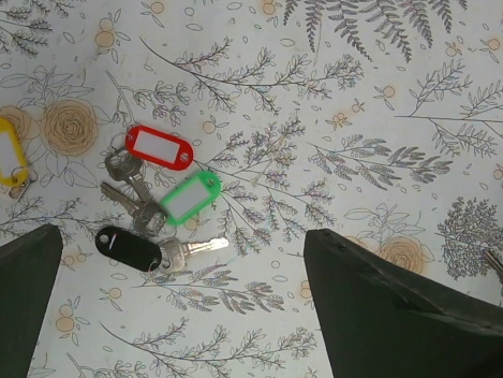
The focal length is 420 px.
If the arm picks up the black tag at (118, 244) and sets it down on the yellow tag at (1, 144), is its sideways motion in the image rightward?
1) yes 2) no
2)
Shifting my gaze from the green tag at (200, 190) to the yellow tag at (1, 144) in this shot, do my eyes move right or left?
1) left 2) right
1)
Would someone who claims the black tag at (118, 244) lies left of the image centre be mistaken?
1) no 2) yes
1)
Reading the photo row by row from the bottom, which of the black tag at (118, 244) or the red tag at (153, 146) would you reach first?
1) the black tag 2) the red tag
1)
